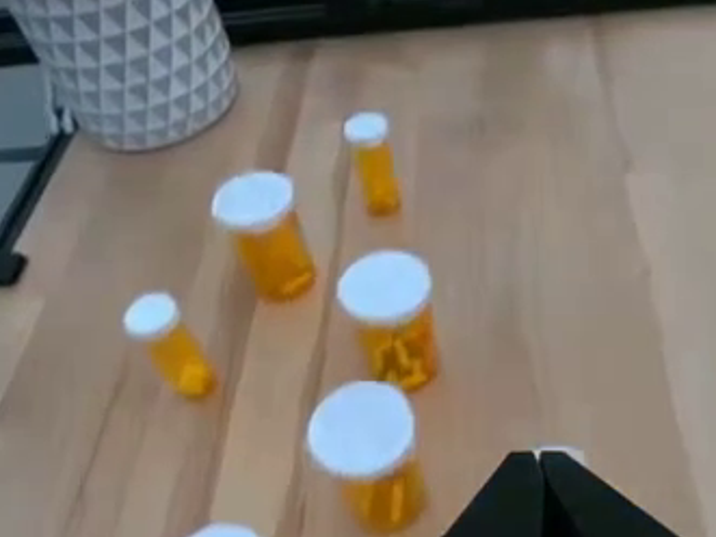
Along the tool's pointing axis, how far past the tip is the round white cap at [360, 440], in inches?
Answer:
Approx. 6.2 in.
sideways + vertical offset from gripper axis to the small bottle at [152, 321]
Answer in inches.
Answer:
Left by 6.4 in; down by 1.9 in.
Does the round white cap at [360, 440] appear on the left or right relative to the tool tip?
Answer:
Left.
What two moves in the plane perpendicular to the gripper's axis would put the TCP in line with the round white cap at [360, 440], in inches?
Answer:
Left by 2.1 in; down by 3.0 in.
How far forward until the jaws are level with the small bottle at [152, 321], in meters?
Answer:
Approx. 0.229 m.
